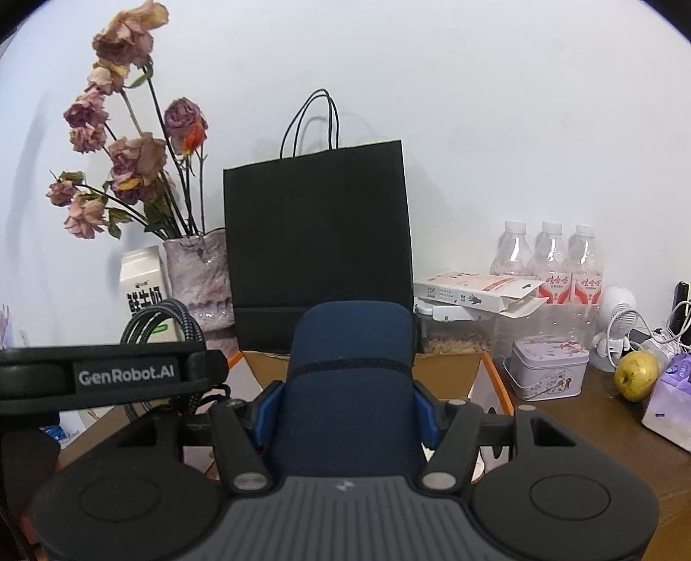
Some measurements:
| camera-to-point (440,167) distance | 42.2 cm |
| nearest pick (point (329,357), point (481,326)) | point (329,357) |
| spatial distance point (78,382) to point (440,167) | 47.5 cm |
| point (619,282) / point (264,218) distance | 57.3 cm |
